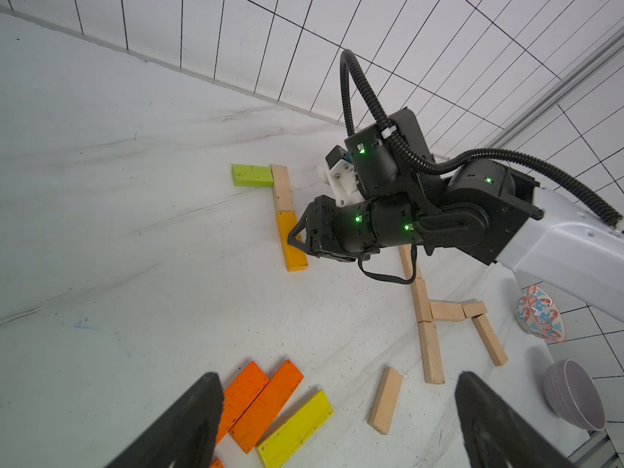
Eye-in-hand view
Of the yellow block at (295, 429) and the spot at pixel (301, 332), the lower depth value goes to the yellow block at (295, 429).
The camera is separated from the spot at pixel (486, 64) by 22.3 inches.
The z-distance from the camera to the spot at pixel (199, 437) is 3.3 inches.
Of the spot at pixel (20, 56) and the spot at pixel (267, 103), the camera is closer to the spot at pixel (20, 56).
The depth of the spot at pixel (313, 250) is 12.9 inches.
The spot at pixel (257, 286) is at a depth of 14.3 inches.
